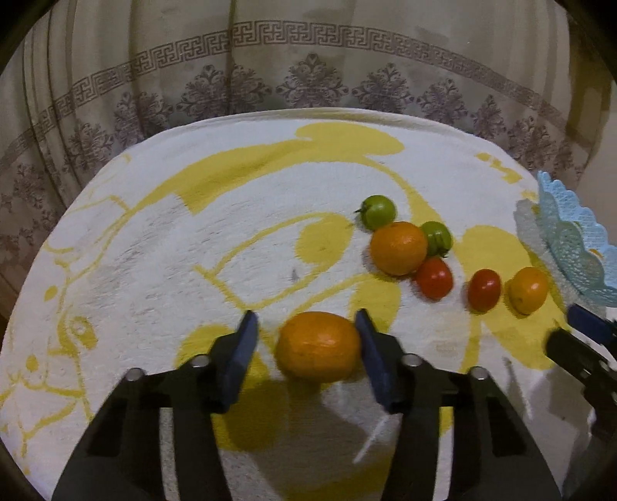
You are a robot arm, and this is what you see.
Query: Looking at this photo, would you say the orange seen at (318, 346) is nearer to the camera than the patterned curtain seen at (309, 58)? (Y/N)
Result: Y
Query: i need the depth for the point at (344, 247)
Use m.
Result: about 0.171 meters
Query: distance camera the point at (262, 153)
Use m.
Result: about 0.250 meters
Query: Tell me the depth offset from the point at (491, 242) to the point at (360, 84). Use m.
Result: about 0.195 meters
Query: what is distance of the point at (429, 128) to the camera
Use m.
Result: about 0.336 meters
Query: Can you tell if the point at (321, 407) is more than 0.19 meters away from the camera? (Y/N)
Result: N
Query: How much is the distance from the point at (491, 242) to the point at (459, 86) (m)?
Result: about 0.446 meters
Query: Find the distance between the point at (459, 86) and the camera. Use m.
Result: about 0.353 meters
